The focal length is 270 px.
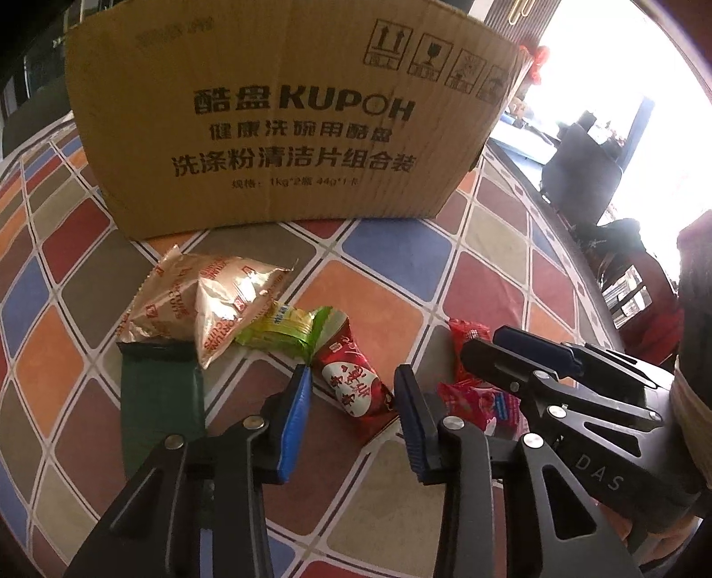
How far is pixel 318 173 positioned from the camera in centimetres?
13.8

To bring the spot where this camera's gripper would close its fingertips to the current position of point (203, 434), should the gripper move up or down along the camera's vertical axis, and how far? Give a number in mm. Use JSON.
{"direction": "down", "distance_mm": 24}

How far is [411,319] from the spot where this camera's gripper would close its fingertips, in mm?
52

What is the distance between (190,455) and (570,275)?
34.9 cm

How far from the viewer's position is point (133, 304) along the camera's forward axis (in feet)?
0.344

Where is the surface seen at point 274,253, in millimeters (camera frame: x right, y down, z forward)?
(-47, -30, 160)

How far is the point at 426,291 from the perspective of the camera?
17.2cm

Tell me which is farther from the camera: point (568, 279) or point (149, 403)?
point (568, 279)

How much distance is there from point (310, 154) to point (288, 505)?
0.566ft

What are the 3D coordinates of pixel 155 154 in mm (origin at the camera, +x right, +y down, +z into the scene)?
(-95, -71, 91)

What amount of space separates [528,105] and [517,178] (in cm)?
276.5

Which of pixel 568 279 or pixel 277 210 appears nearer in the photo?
pixel 277 210

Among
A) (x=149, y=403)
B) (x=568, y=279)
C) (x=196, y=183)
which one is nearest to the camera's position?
(x=149, y=403)

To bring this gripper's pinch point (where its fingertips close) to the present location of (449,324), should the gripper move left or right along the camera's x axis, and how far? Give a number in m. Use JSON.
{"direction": "right", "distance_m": 0.059}

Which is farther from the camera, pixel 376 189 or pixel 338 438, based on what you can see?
pixel 376 189

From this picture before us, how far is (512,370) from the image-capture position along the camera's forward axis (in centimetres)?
10.8

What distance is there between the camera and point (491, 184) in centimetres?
27.2

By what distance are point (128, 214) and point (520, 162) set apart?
3.121 m

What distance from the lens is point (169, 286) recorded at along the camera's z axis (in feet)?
0.327

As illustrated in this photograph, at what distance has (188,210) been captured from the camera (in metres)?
0.132

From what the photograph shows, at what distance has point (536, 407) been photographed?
0.079 m

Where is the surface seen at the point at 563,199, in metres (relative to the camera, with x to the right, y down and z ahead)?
(1.026, -0.503, 0.966)

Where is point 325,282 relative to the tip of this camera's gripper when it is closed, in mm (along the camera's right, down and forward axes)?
(-15, -47, 28)

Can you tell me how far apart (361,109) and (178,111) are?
84mm

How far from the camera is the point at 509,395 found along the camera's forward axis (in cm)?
13.0

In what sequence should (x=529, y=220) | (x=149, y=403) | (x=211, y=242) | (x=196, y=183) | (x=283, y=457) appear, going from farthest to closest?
1. (x=529, y=220)
2. (x=211, y=242)
3. (x=196, y=183)
4. (x=149, y=403)
5. (x=283, y=457)
